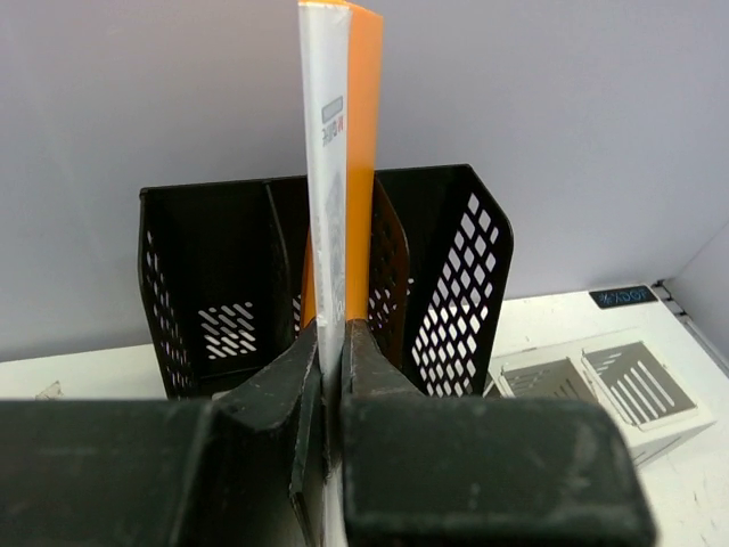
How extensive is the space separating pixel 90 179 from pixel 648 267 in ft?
2.444

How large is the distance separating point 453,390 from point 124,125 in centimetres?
36.5

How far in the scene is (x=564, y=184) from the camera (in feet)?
1.641

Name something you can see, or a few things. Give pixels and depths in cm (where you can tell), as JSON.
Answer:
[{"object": "upright orange clip file", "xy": [365, 171]}, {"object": "black file rack", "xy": [456, 274], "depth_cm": 40.2}]

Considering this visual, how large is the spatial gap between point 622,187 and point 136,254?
0.547 meters

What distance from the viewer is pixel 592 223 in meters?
0.568

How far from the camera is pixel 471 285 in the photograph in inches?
14.87

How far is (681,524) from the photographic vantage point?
457 millimetres

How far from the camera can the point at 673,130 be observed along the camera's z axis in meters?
0.477

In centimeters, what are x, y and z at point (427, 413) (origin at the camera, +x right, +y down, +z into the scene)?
(0.5, 1.0, 3.4)

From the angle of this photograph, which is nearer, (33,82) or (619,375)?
(33,82)

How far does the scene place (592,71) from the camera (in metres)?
0.397

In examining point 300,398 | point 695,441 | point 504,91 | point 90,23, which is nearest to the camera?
point 300,398

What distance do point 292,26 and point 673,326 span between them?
655 mm

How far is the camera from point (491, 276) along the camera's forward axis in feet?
1.146

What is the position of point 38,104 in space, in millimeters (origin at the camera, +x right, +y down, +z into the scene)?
(-223, -122, 310)

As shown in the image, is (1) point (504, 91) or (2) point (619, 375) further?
(2) point (619, 375)

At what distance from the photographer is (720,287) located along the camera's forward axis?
655 mm
